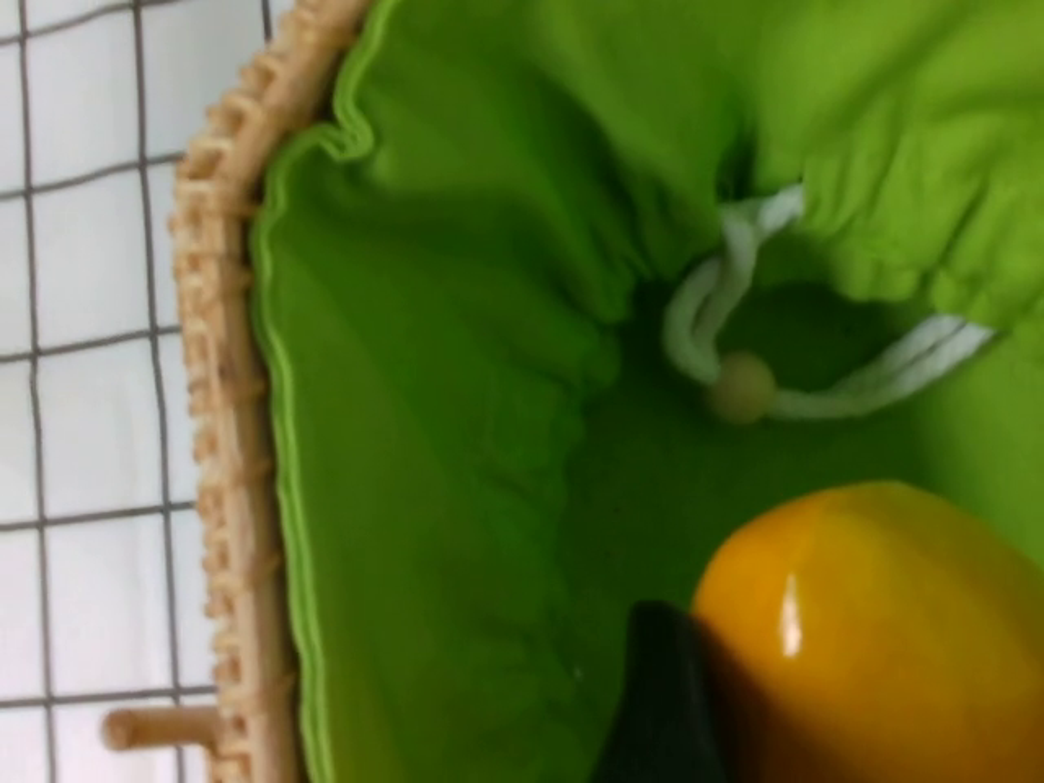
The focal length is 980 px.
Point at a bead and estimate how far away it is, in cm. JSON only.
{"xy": [743, 387], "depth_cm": 19.9}
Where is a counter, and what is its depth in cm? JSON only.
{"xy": [82, 410], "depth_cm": 28.1}
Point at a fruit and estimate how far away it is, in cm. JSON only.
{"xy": [865, 638], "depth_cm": 10.1}
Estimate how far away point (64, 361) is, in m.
0.284
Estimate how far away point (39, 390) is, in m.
0.286
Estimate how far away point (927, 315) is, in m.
0.205
